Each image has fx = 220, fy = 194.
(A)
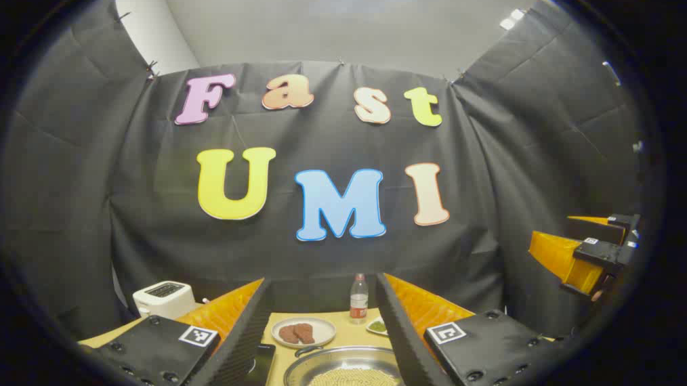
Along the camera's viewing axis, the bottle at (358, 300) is 67.9 centimeters out.
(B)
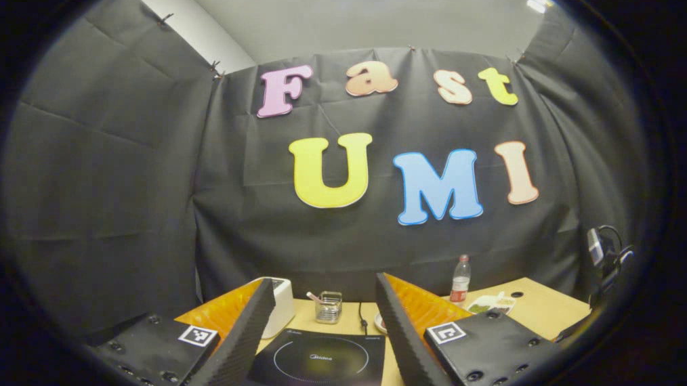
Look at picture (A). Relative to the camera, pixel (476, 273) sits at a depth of 77.2 centimeters.
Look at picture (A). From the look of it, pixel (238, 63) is 102.7 centimeters from the camera.
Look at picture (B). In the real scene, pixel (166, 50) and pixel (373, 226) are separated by 154.7 centimeters, point to point.
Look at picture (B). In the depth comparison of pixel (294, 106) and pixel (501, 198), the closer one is pixel (501, 198).
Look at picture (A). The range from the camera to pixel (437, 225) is 92.4 centimeters.
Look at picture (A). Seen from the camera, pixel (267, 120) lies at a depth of 93.6 centimeters.
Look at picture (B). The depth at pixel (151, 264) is 55.6 centimeters.
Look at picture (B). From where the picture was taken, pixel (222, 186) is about 91.7 centimeters away.
